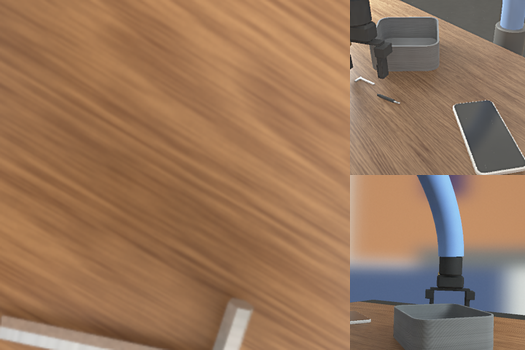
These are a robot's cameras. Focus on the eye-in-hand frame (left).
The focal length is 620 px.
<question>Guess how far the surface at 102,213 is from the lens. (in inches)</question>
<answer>4.3 in.</answer>
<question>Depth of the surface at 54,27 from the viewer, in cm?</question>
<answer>9.9 cm, roughly.</answer>
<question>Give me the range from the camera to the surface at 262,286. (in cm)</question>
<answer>Maybe 11.6 cm.</answer>
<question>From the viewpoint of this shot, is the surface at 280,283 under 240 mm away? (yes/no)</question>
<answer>Yes.</answer>
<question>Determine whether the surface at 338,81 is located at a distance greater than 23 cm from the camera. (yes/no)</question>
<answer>No.</answer>
